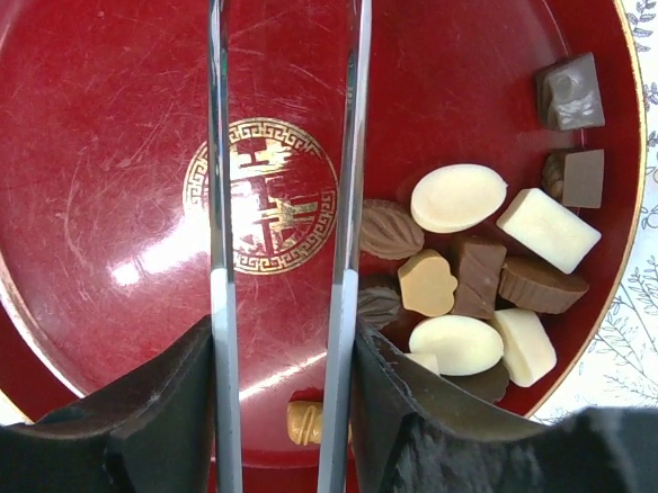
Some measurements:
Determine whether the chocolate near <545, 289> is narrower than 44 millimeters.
yes
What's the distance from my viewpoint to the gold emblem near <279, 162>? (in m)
0.215 meters
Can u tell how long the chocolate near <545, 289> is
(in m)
0.032 meters
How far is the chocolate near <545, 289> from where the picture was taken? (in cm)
19.8 centimeters
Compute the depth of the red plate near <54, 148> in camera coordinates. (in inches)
8.7 inches
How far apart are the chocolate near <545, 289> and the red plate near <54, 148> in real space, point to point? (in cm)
22.2 centimeters
